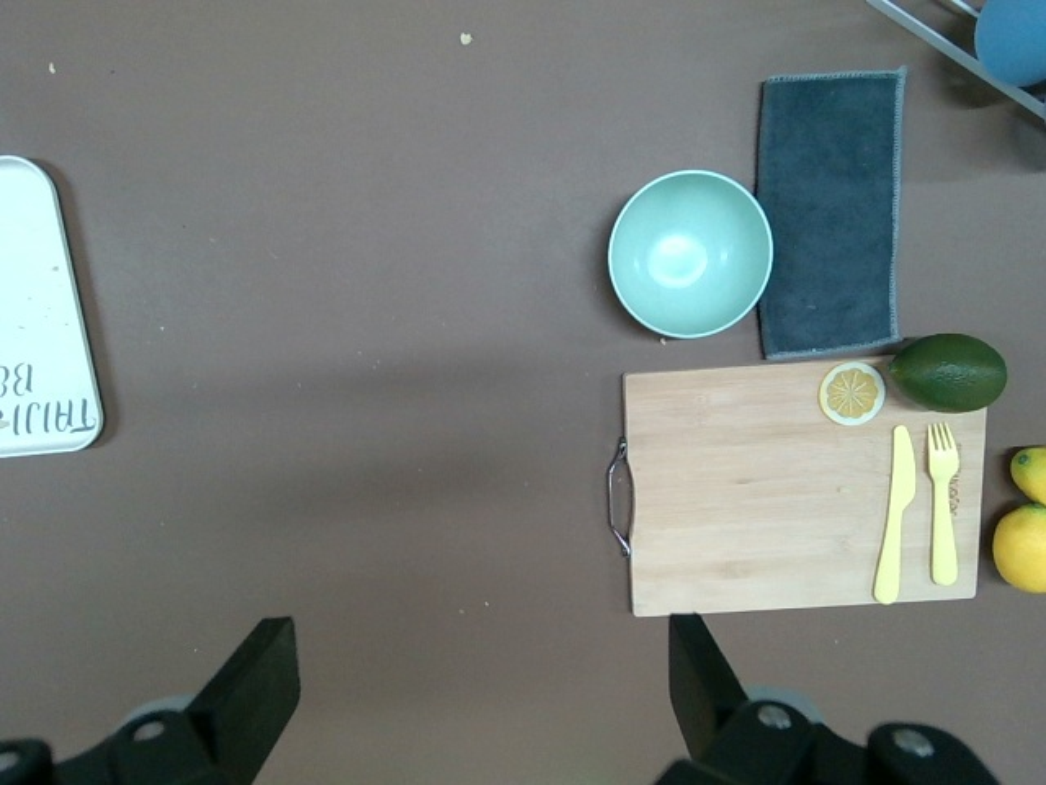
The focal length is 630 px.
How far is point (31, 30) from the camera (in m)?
0.533
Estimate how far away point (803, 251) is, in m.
0.558
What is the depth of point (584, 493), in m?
0.598
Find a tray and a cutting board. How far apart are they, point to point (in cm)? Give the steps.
Tray: at (41, 327), depth ≈ 57.2 cm
Cutting board: at (801, 484), depth ≈ 58.7 cm
Gap across the image ≈ 71.4 cm
Depth gap = 58.7 − 57.2 = 1.5 cm
Total distance = √(gap across the image² + depth gap²) = √(71.4² + 1.5²) = 71.4 cm
